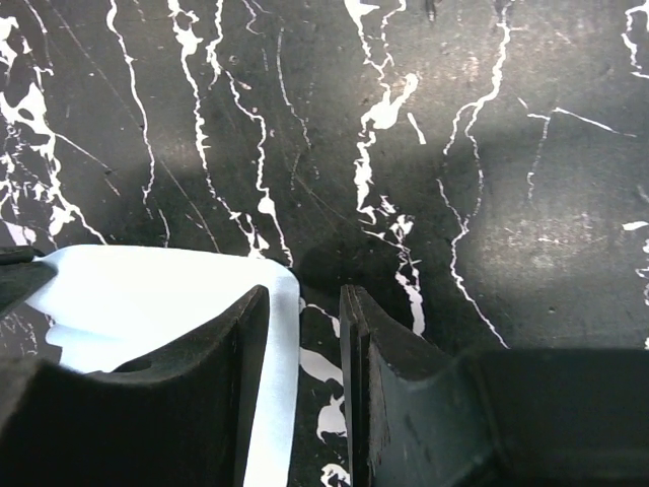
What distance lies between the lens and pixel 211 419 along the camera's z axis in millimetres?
65

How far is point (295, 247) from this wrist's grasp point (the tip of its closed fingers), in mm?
20

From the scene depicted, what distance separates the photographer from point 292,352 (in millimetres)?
170

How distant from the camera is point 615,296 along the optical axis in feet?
0.423

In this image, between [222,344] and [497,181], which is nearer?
[222,344]

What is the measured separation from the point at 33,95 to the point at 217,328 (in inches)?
6.32

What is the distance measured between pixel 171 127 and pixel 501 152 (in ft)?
0.413

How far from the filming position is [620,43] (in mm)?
113

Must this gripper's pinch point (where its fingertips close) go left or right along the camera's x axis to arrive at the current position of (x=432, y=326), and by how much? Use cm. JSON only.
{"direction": "right", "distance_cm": 4.8}

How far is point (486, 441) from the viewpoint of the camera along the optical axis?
4.0 centimetres

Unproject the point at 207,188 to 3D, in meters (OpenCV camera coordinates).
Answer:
(-0.049, -0.024, 0.164)

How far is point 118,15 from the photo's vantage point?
157mm

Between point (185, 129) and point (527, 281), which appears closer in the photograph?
point (527, 281)

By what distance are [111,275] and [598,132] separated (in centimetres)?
20.9

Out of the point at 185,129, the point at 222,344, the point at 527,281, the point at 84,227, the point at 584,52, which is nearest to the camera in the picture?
the point at 222,344

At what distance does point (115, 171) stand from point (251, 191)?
6.8 cm

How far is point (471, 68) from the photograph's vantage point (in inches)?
4.94

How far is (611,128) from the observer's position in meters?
0.118

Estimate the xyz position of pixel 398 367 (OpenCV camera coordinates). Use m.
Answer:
(0.013, 0.021, 0.071)

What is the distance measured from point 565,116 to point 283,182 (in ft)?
0.317

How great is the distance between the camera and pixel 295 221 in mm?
156

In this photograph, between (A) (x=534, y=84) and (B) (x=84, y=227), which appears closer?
(A) (x=534, y=84)

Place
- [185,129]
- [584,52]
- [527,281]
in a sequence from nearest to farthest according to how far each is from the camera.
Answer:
[584,52]
[527,281]
[185,129]

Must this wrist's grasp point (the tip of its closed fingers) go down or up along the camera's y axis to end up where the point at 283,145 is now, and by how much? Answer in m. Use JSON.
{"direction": "up", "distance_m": 0.055}

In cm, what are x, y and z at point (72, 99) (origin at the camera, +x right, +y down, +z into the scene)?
(-11.1, -6.5, 17.4)

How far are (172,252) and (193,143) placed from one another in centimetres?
4.9

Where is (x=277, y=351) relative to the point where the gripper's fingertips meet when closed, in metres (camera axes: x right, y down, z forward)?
(-0.013, 0.028, 0.022)
